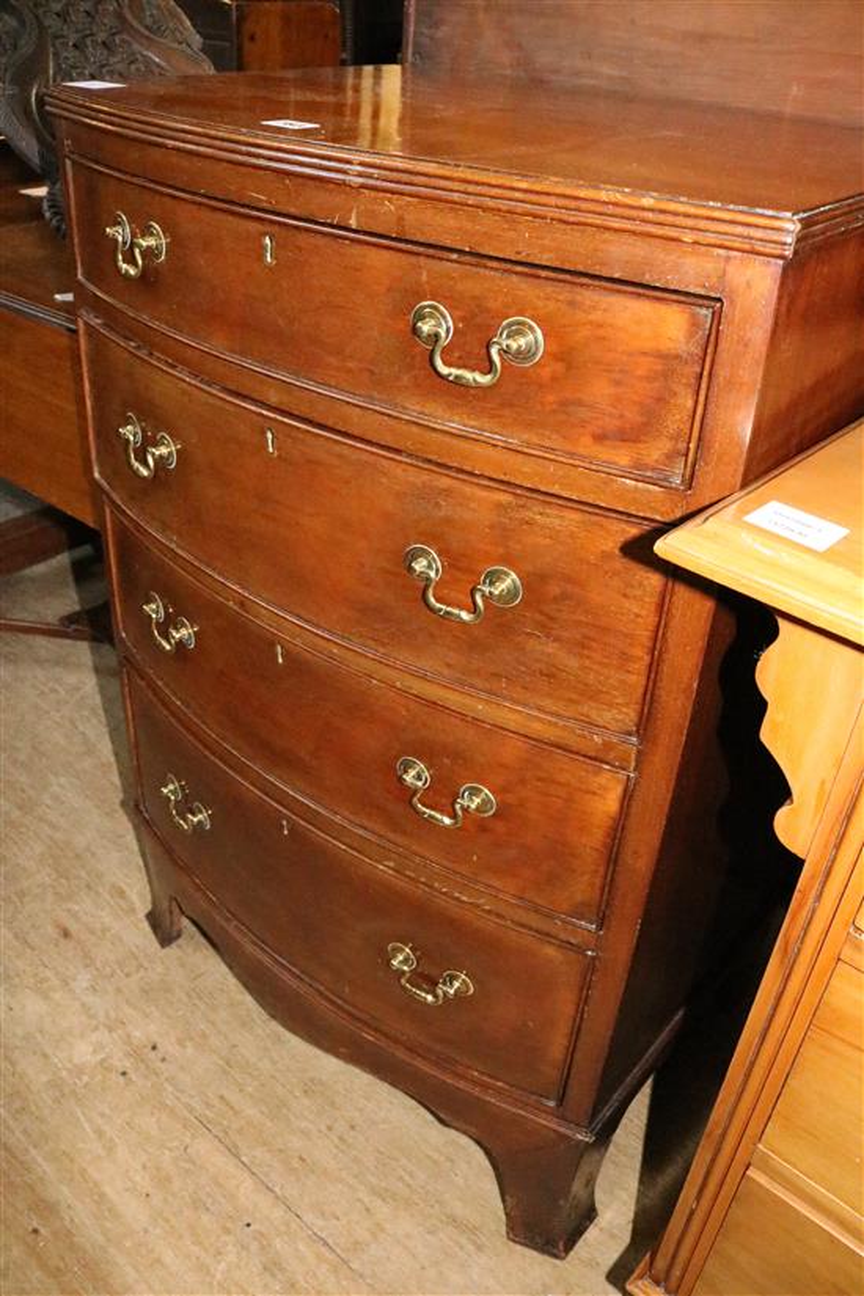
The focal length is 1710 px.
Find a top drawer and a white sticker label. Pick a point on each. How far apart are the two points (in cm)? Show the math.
Top drawer: pixel (374, 343), depth ≈ 133.8 cm
White sticker label: pixel (797, 525), depth ≈ 116.6 cm
Difference in the image plane ≈ 33.2 cm
Depth difference = 133.8 − 116.6 = 17.2 cm
Total distance = √(difference in the image plane² + depth difference²) = √(33.2² + 17.2²) = 37.4 cm
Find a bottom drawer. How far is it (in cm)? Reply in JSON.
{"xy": [362, 919], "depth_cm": 167.2}
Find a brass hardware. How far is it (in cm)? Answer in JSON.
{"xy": [498, 346], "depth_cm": 126.0}
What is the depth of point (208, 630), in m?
1.676
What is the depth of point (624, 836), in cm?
142.0
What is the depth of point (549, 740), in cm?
141.0
